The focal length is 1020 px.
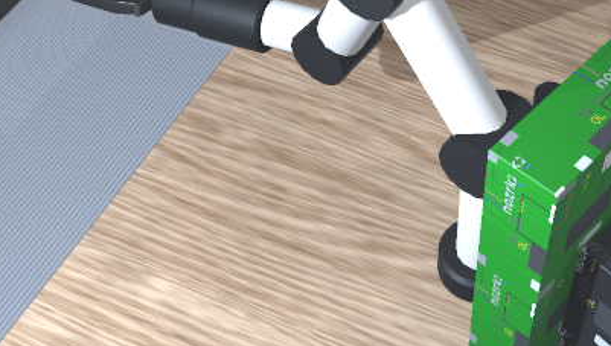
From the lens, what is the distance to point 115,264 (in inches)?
39.24

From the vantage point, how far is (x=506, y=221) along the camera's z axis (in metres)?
0.702

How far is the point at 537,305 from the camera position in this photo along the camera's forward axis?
29.47 inches

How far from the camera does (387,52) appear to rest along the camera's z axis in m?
1.138

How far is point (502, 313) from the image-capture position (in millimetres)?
794
